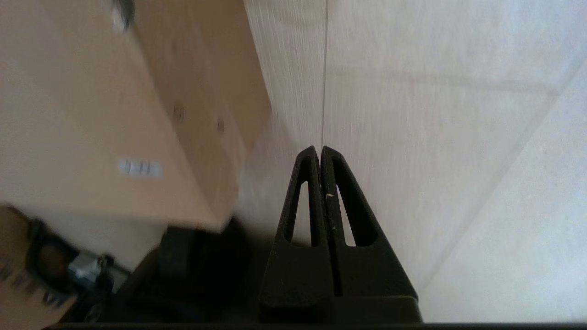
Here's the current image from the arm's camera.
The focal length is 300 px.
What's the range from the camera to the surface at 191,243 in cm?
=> 42.0
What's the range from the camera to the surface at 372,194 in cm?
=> 36.8
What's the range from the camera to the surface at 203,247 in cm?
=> 43.6
